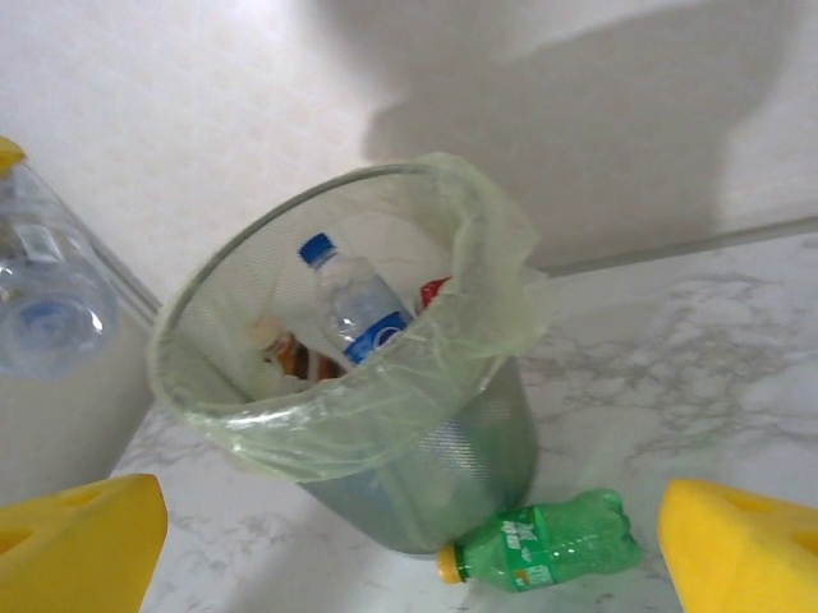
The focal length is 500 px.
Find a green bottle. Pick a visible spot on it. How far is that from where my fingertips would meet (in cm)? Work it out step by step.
Where the fingertips would meet: pixel (411, 504), depth ≈ 9.3 cm
Green bottle: pixel (550, 543), depth ≈ 38.7 cm
Ahead = object depth - fingertip depth = 38.7 - 9.3 = 29.4 cm
Right of the fingertips ≈ 10.9 cm
Down from the fingertips ≈ 14.4 cm
Total distance = √(ahead² + right² + down²) = √(29.4² + 10.9² + 14.4²) = 34.5 cm
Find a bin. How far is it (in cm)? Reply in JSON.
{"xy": [384, 396], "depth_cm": 27.6}
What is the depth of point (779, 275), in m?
0.54
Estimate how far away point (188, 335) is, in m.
0.41
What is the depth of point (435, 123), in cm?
58.5
